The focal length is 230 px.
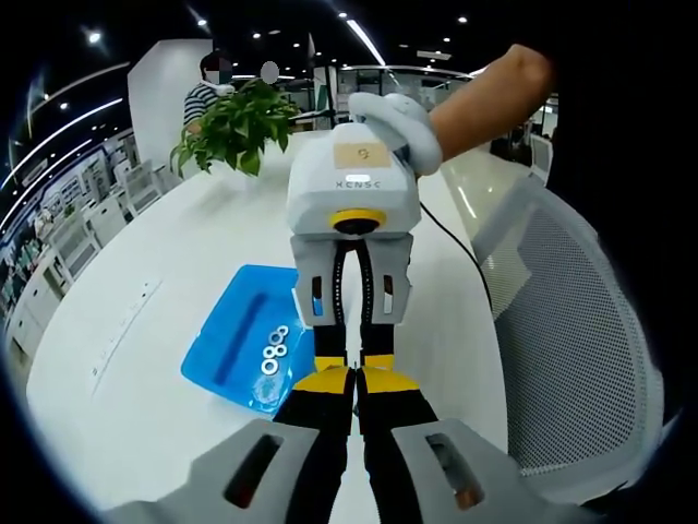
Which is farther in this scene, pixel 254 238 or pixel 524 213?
pixel 254 238

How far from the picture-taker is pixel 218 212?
1.762 feet

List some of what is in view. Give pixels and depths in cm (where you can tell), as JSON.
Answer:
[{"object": "blue container", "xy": [224, 354], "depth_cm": 22.7}, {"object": "leafy green plant", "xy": [235, 124], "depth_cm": 43.6}, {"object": "grey mesh chair", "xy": [578, 329]}]

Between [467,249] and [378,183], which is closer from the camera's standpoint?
[378,183]

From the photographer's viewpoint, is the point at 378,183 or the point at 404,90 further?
the point at 404,90

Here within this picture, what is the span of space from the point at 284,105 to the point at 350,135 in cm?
60.9

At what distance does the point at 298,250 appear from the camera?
15.3 centimetres

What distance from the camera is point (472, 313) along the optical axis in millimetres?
270

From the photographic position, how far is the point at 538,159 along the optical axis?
1.412 meters

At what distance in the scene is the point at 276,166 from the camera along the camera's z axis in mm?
819

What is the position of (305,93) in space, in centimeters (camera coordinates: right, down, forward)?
(-117.5, -417.8, 446.9)

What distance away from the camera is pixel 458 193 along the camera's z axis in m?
2.414

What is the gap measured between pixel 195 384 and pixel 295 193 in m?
0.261

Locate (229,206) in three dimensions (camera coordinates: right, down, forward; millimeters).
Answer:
(-343, -155, 559)

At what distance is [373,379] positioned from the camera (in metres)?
0.093

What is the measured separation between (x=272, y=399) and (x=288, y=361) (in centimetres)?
4.7

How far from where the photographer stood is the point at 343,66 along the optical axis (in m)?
4.244

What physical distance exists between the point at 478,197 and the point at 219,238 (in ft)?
8.926
